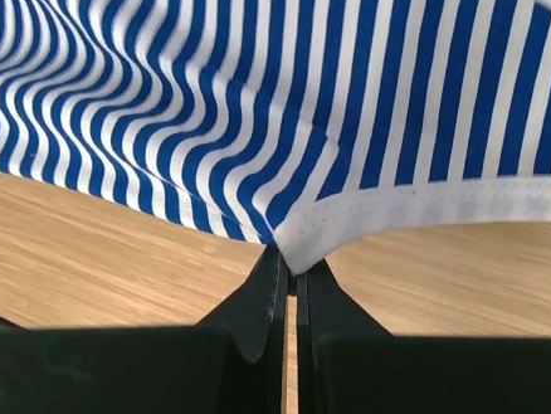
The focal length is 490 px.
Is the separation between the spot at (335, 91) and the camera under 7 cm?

no

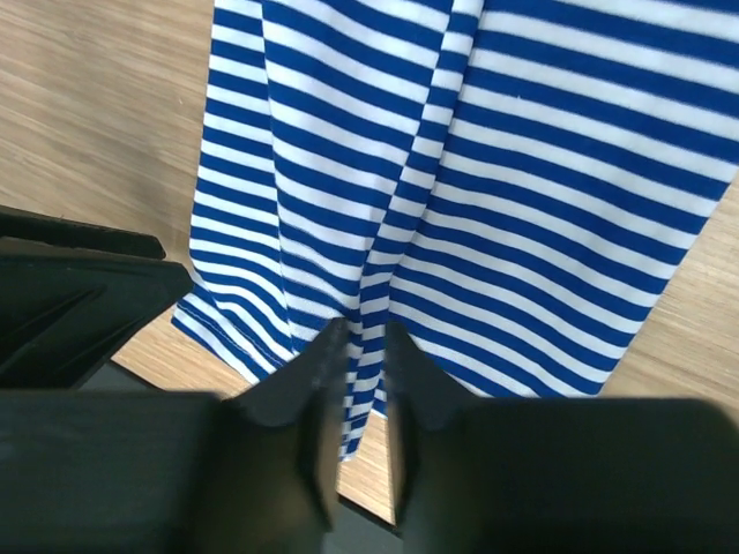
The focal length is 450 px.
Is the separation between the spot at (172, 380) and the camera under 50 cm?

yes

